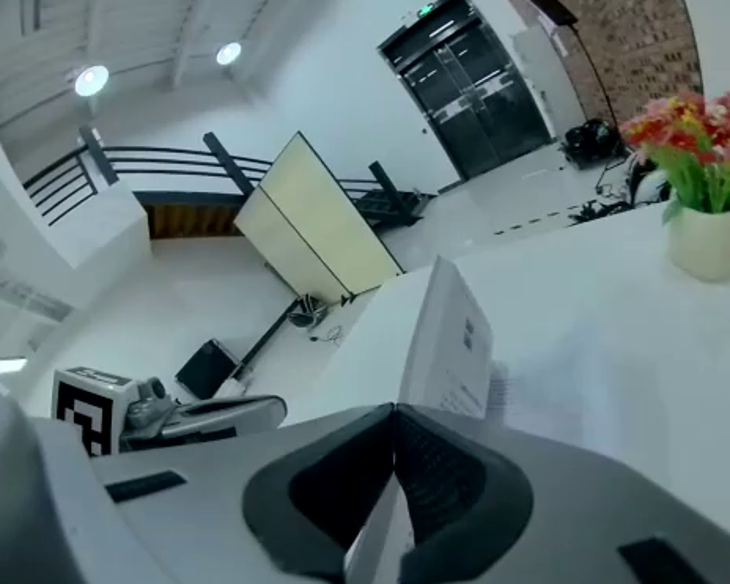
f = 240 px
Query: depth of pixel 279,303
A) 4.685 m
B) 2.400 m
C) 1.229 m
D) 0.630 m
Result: A) 4.685 m
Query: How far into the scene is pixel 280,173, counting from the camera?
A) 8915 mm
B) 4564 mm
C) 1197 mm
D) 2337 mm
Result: D) 2337 mm
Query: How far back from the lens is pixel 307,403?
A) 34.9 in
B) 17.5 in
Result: B) 17.5 in
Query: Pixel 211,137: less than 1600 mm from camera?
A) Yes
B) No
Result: B) No
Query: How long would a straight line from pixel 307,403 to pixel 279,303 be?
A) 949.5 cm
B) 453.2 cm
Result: B) 453.2 cm
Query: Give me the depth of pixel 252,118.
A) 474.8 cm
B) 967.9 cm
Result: A) 474.8 cm
